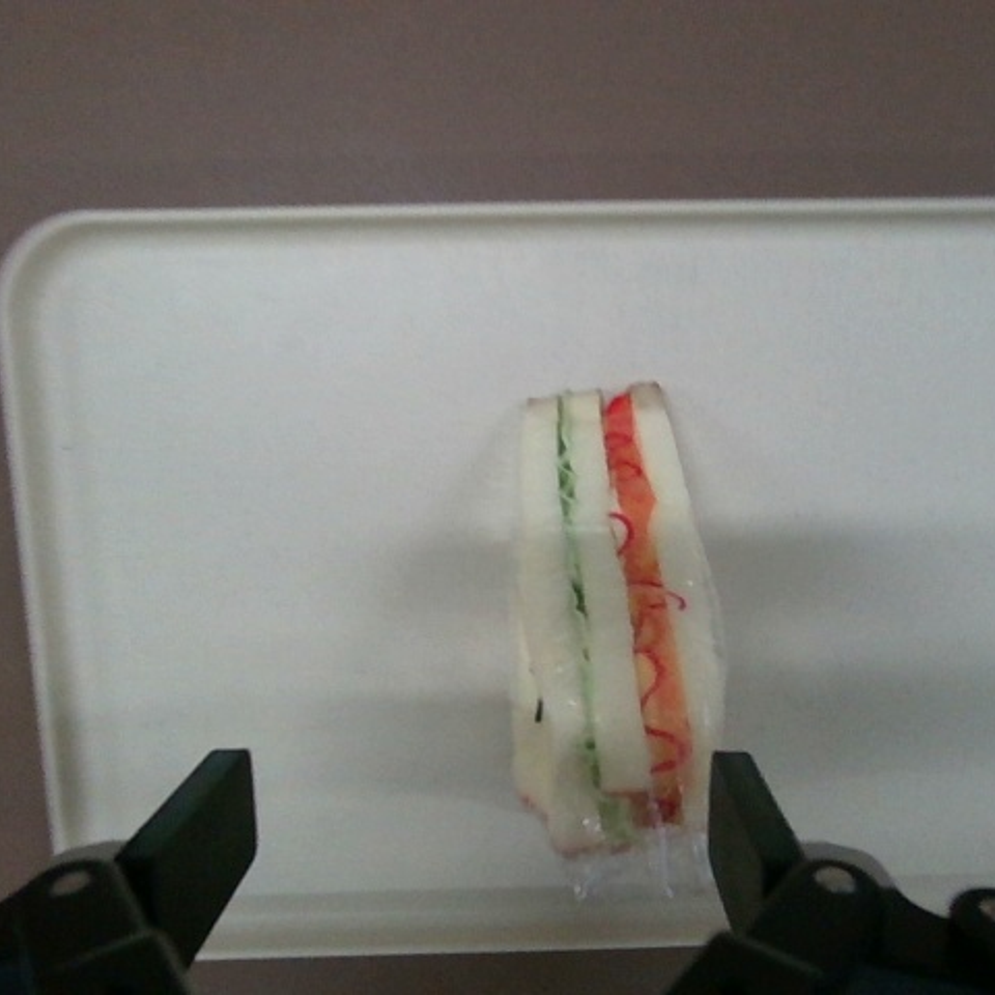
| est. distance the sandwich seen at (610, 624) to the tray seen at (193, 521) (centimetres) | 16 |
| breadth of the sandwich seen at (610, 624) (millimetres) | 53 |
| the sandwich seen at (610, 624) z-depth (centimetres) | 21 |
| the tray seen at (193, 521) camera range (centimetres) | 28 |
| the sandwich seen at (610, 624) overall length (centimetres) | 13 |
